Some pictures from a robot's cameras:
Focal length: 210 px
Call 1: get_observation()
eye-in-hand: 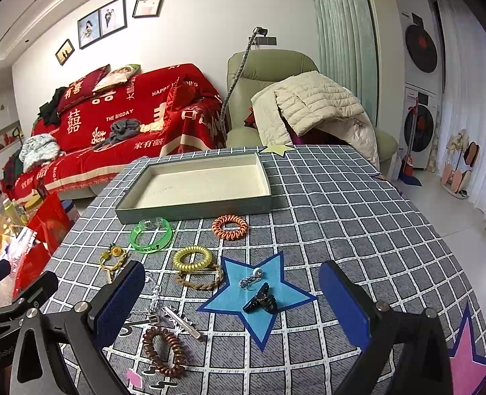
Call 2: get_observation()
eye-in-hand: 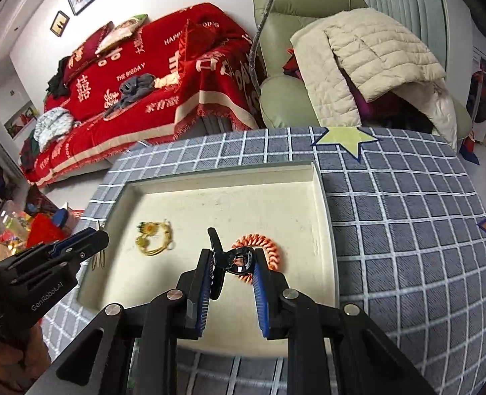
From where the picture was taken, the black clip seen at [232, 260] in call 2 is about 11.5 centimetres away.
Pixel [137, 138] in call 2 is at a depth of 99.9 centimetres.
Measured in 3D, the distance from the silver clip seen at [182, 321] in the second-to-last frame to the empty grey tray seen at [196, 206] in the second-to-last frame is 19.2 centimetres.
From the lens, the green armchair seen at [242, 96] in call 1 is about 129.4 centimetres away.
